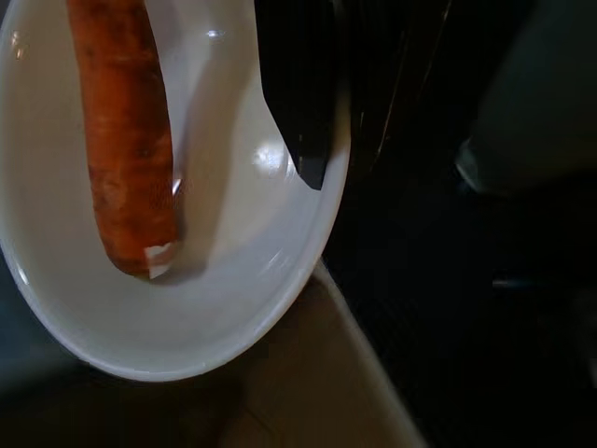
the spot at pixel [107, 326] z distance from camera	12.5 cm
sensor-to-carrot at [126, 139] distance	12.2 cm
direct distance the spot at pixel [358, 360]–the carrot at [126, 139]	62.1 cm
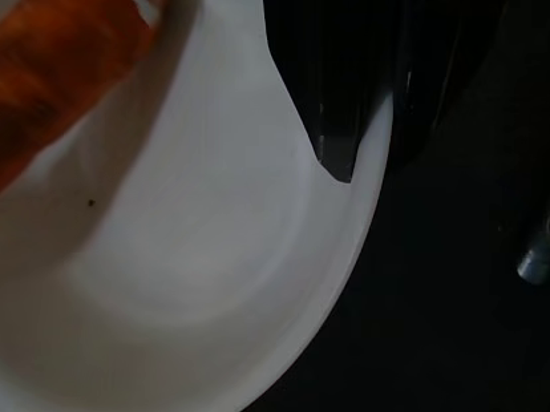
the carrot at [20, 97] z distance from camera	14.6 cm
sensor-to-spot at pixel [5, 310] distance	15.2 cm
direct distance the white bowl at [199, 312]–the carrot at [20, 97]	7.4 cm
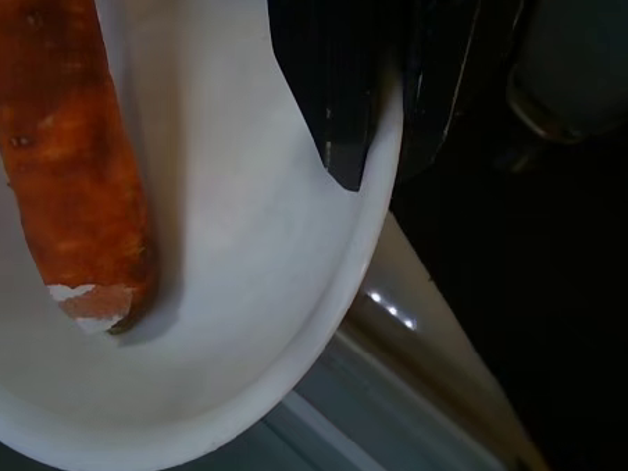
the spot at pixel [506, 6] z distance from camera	6.3 cm
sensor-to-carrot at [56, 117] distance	12.8 cm
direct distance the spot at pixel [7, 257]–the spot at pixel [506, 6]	14.7 cm
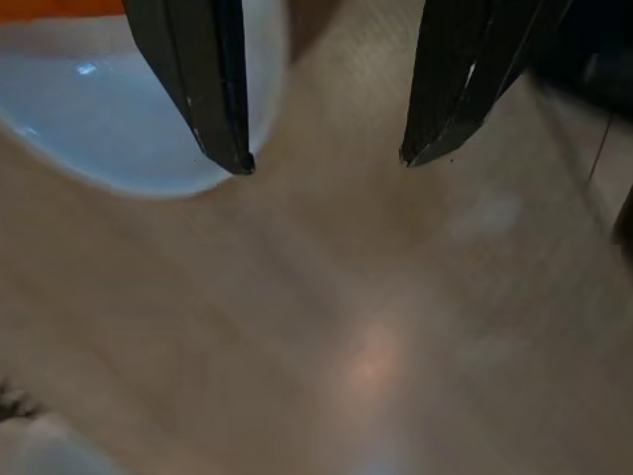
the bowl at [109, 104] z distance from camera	23.3 cm
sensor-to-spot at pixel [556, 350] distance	29.1 cm
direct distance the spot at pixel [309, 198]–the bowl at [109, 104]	10.7 cm
